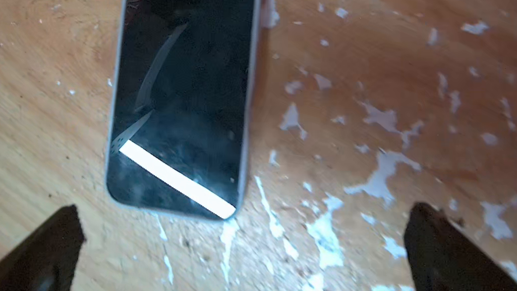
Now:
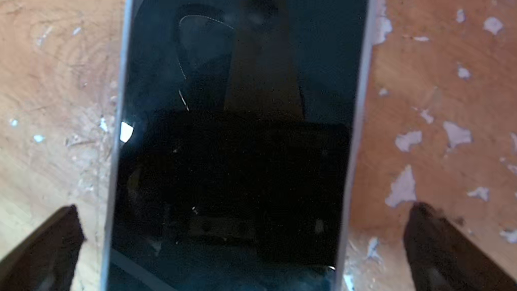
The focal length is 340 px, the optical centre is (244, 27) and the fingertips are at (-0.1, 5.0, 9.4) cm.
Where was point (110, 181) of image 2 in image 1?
[110, 116]
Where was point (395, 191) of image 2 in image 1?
[286, 120]
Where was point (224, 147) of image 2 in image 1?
[176, 90]
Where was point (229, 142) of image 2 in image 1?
[179, 86]
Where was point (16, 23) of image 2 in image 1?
[62, 24]
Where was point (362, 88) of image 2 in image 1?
[253, 53]
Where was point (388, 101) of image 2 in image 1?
[279, 62]
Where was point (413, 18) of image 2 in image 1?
[292, 11]
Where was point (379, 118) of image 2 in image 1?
[273, 73]
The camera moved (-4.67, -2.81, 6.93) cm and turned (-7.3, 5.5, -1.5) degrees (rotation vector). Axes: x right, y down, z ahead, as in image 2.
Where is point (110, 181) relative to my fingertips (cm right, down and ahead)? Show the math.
In image 1: (110, 116)
Lens distortion: small
Without the rotation = (110, 116) rotated by (7.3, -5.5, 1.5) degrees = (73, 70)
Parallax in y = 70 − 181 = -111 px
Pixels from centre = 70 − 27 = 43 px
Depth = (focal length × move down − pixels from centre × move ahead) / parallax = (340 × (-2.81) − 43 × 6.93) / (-111) = (-955.4 − 297.99) / (-111) = -1253.39 / (-111) = 11.3 cm
Right of the camera ≈ -4.5 cm
Down from the camera ≈ 4.8 cm
From the fingertips = (right, down, depth) − fingertips = (-4.5, 4.8, 11.3) − (-0.1, 5.0, 9.4) = (-4.4, -0.2, 1.9) cm
Between the fingers? no
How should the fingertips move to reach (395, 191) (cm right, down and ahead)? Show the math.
In image 1: (286, 120)
Lens distortion: small
Without the rotation = (286, 120) rotated by (7.3, -5.5, 1.5) degrees = (251, 75)
Parallax in x = 251 − 395 = -144 px
Pixels from centre = 251 − 244 = 7 px
Depth = (focal length × move right − pixels from centre × move ahead) / parallax = (340 × (-4.67) − 7 × 6.93) / (-144) = (-1587.8 − 48.51) / (-144) = -1636.31 / (-144) = 11.4 cm
Right of the camera ≈ 5.1 cm
Down from the camera ≈ 5.2 cm
From the fingertips = (right, down, depth) − fingertips = (5.1, 5.2, 11.4) − (-0.1, 5.0, 9.4) = (5.2, 0.2, 2.0) cm
Between the fingers? no
